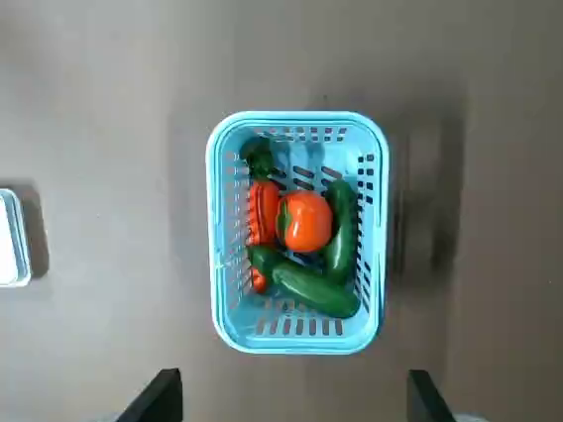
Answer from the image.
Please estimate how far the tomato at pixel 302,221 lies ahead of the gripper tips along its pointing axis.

34.8 centimeters

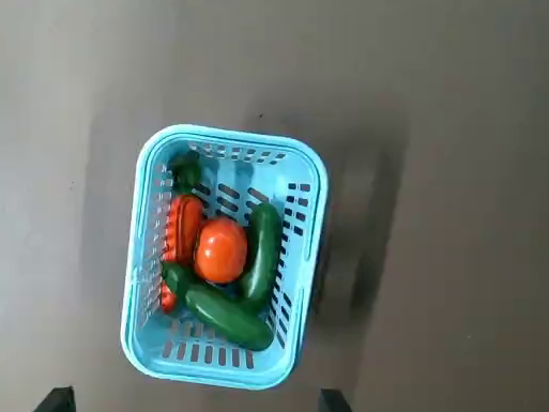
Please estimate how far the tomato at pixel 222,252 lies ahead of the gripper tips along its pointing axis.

36.2 centimeters

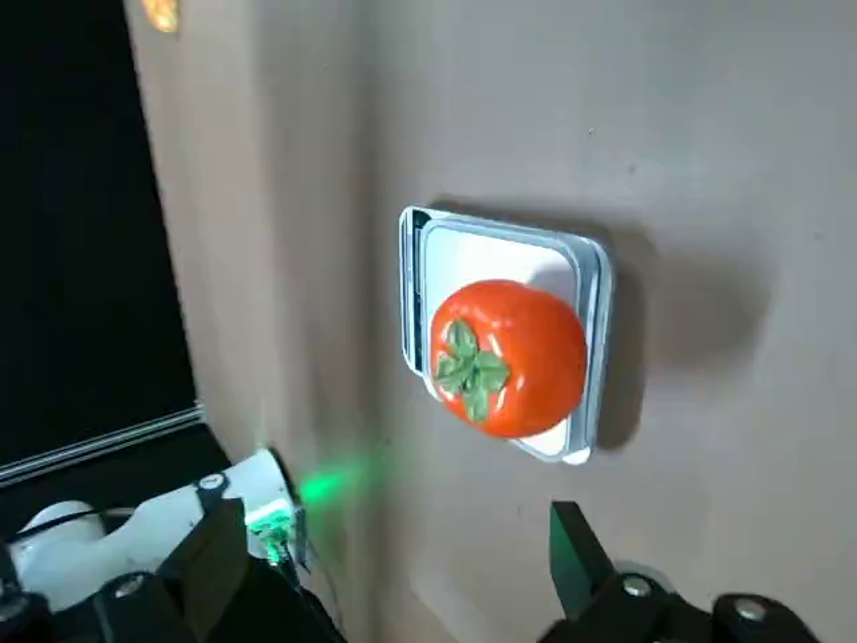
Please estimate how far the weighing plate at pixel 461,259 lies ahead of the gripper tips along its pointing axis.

20.1 centimeters

